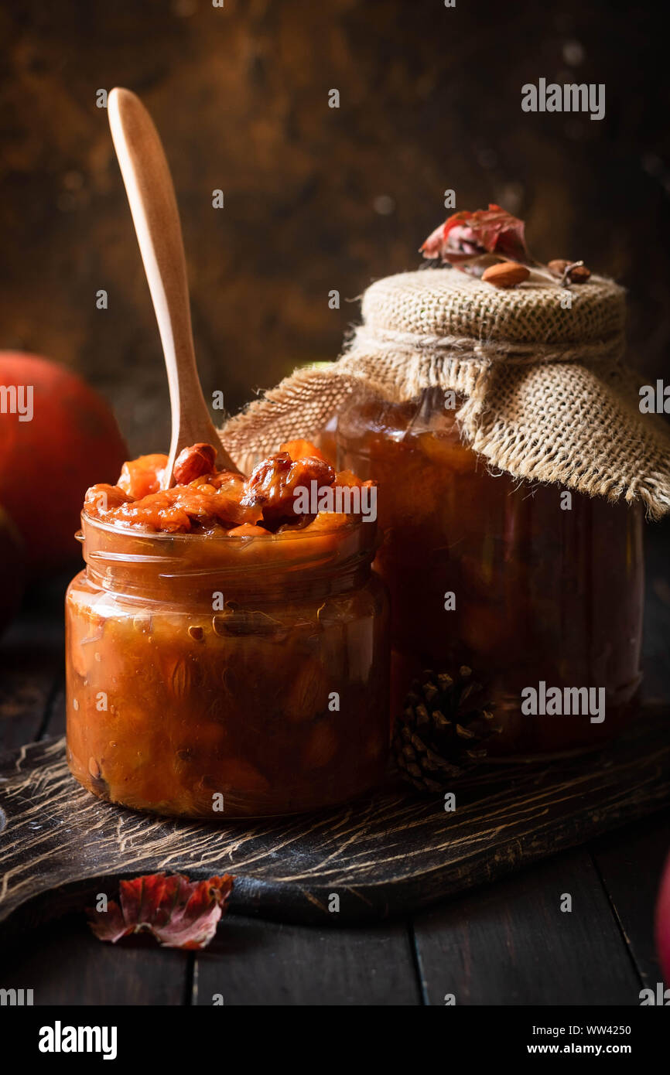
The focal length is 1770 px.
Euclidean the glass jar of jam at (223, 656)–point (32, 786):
7.6 cm
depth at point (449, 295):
47.8 cm
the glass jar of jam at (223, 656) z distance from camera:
44.0 cm
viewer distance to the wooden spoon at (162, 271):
48.4 cm
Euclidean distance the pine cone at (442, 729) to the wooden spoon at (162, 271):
14.6 cm
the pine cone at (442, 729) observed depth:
47.0 cm
